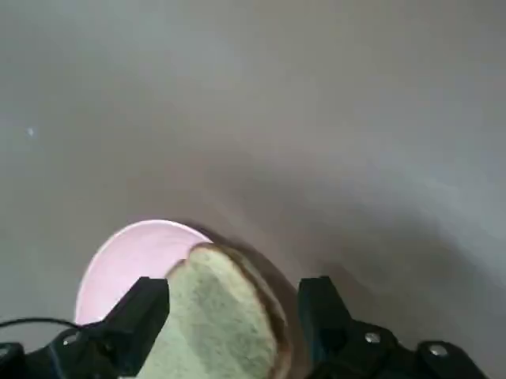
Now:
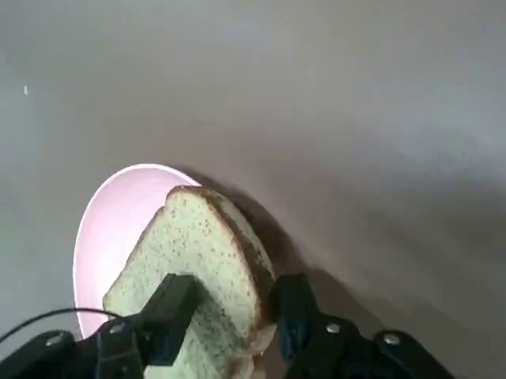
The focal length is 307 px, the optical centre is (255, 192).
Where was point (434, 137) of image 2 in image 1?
[407, 214]
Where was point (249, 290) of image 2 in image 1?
[269, 336]
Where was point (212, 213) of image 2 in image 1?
[234, 269]
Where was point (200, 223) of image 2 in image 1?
[222, 277]
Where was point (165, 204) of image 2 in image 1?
[187, 258]
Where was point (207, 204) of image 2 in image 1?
[230, 261]
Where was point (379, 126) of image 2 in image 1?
[365, 201]
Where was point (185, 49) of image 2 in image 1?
[199, 119]
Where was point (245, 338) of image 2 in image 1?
[264, 378]
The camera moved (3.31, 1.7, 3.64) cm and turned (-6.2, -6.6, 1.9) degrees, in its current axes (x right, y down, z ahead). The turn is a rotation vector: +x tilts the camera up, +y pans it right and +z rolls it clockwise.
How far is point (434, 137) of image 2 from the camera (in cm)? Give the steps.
In image 1: (407, 214)
Lens distortion: small
Corrected for the turn = (407, 214) rotated by (6.2, 6.6, -1.9) degrees = (454, 175)
Shift in y = 175 − 137 = 38 px
Pixels from centre = 175 − 192 = -17 px
Depth = (focal length × move down − pixels from centre × move ahead) ÷ shift = (307 × 1.7 − (-17) × 3.64) ÷ 38 = (521.9 − (-61.88)) ÷ 38 = 583.78 ÷ 38 = 15.4 cm
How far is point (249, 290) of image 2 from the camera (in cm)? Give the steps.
In image 1: (269, 336)
Lens distortion: small
Corrected for the turn = (269, 336) rotated by (6.2, 6.6, -1.9) degrees = (308, 298)
Shift in x = 308 − 249 = 59 px
Pixels from centre = 308 − 255 = 53 px
Depth = (focal length × move right − pixels from centre × move ahead) ÷ shift = (307 × 3.31 − 53 × 3.64) ÷ 59 = (1016.17 − 192.92) ÷ 59 = 823.25 ÷ 59 = 14.0 cm
